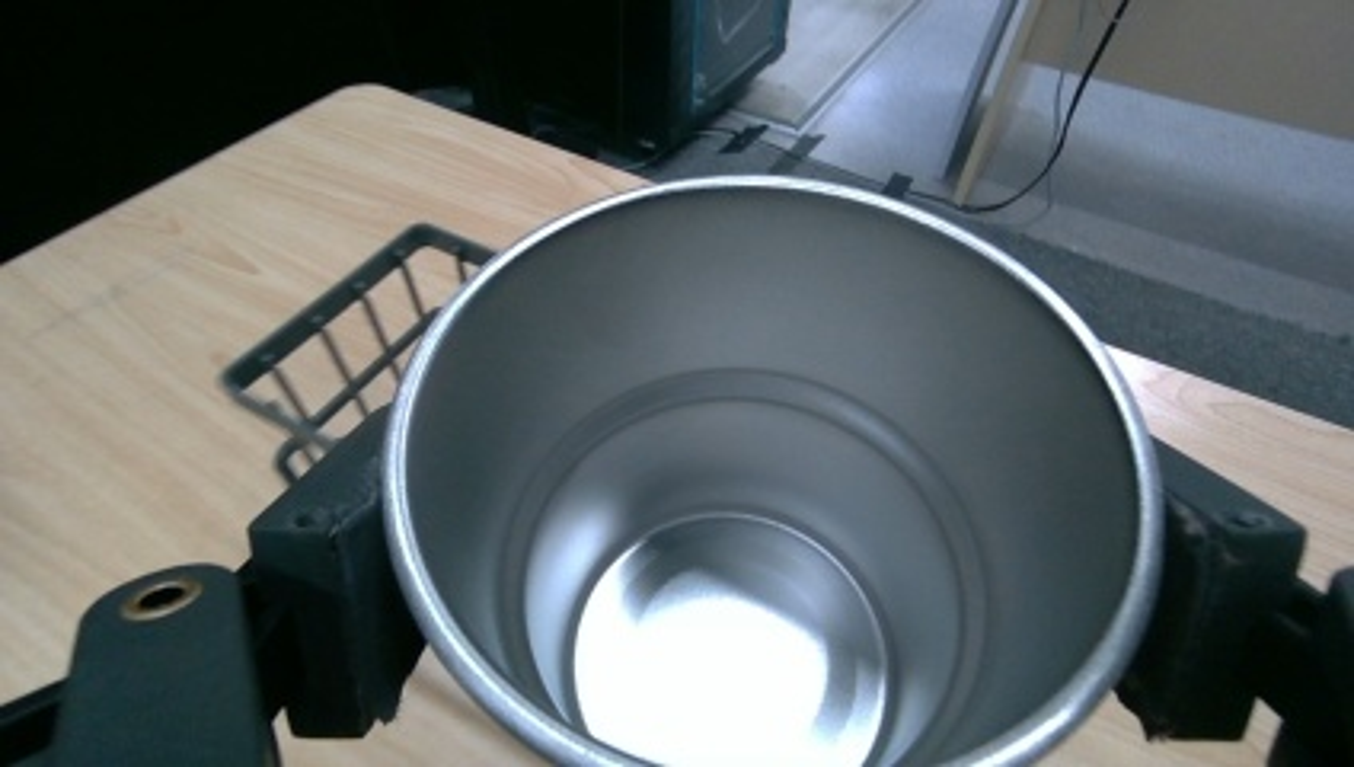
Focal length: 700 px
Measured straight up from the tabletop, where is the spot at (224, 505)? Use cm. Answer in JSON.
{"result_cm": 0.0}

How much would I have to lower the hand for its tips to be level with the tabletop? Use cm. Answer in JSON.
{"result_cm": 17.2}

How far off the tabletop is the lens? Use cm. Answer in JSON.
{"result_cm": 26.1}

